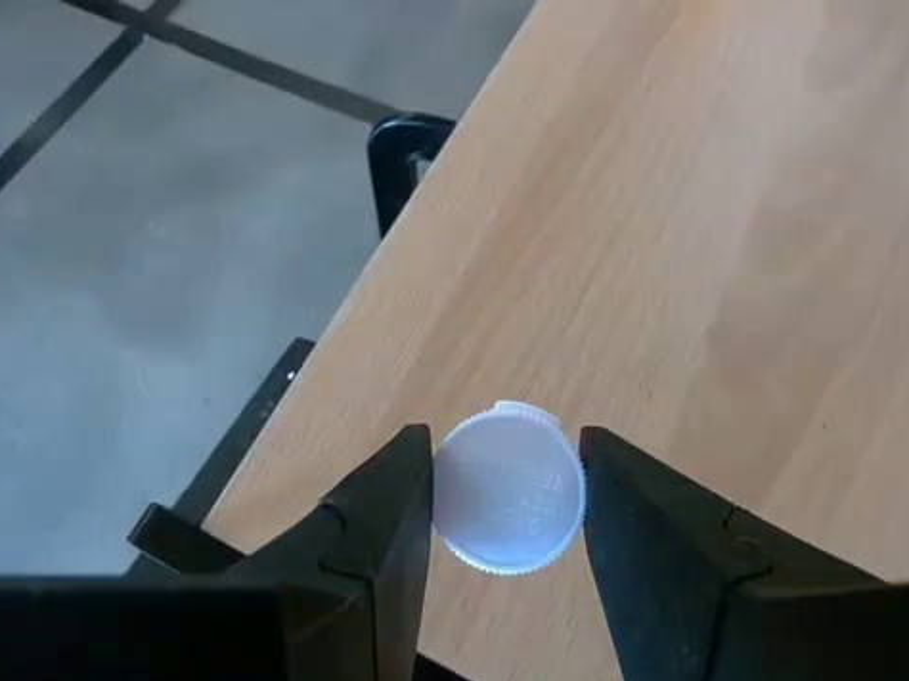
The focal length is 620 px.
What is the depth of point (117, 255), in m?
1.383
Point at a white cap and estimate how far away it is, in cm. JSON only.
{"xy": [508, 469], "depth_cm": 9.6}
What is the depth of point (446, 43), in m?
1.659
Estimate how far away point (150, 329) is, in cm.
130.2
